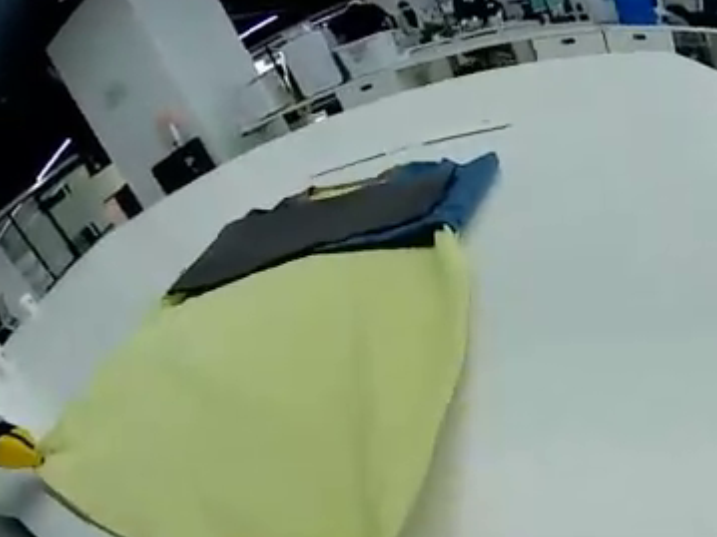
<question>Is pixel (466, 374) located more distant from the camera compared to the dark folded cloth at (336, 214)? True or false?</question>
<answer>False</answer>
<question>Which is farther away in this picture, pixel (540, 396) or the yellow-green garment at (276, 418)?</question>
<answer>The yellow-green garment at (276, 418)</answer>
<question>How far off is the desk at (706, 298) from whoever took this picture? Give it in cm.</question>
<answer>Approximately 16.2 cm</answer>
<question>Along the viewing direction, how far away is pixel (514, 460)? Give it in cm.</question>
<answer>Approximately 14.2 cm</answer>
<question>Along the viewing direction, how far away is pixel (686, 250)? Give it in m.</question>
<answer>Approximately 0.196 m</answer>
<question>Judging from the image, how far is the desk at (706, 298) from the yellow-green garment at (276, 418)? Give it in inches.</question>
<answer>Approximately 9.4 in</answer>
